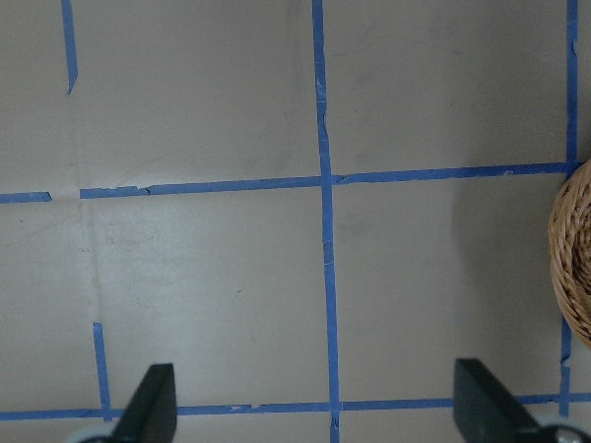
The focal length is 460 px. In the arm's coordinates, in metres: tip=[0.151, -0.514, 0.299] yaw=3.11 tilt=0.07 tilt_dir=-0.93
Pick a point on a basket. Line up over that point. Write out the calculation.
Basket: at (569, 219)
Where the gripper would land: (303, 246)
Error right in the image ≈ 0.217 m
Error up in the image ≈ 0.030 m
Image right, in the arm's axes = (cos(yaw), sin(yaw)) = (cos(3.11), sin(3.11)) = (-1.000, 0.032)
Image up, in the arm's axes = (-sin(yaw), cos(yaw)) = (-0.032, -1.000)
Move = error right × image right + error up × image up = 0.217 × (-1.000, 0.032) + 0.030 × (-0.032, -1.000) = (-0.218, -0.023) m
New position = tip + move = (0.151, -0.514) + (-0.218, -0.023) = (-0.067, -0.537) m
Distance to move = √((-0.218)² + (-0.023)²) = 0.219 m
Lined up before the move (within 0.02 m)? 0.219 ≥ 0.02, so no
